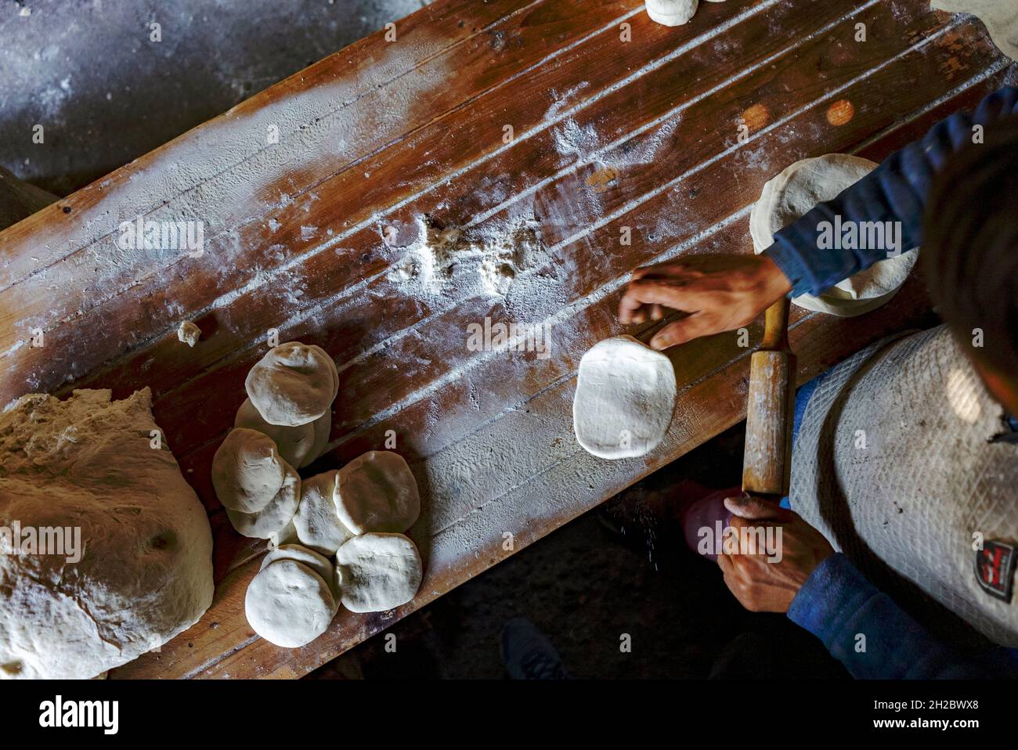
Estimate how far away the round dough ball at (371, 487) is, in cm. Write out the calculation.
Edge pixels: (332, 493), (419, 493)
Actual size ~ 9.5 cm
Size in the image = 419 - 332 = 87 px
Focal length ~ 780 px
Depth = focal length * actual size / size in the image = 780 * 9.5 / 87 = 85.2 cm
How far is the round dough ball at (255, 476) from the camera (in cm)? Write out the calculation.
Edge pixels: (250, 428), (250, 513)
Actual size ~ 8.8 cm
Size in the image = 513 - 428 = 85 px
Depth = focal length * actual size / size in the image = 780 * 8.8 / 85 = 80.8 cm
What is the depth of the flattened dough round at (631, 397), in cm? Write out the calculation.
Edge pixels: (624, 336), (624, 459)
Actual size ~ 13.4 cm
Size in the image = 459 - 336 = 123 px
Depth = focal length * actual size / size in the image = 780 * 13.4 / 123 = 85.0 cm
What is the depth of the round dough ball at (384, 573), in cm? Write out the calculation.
Edge pixels: (335, 573), (423, 573)
Actual size ~ 9.4 cm
Size in the image = 423 - 335 = 88 px
Depth = focal length * actual size / size in the image = 780 * 9.4 / 88 = 83.3 cm
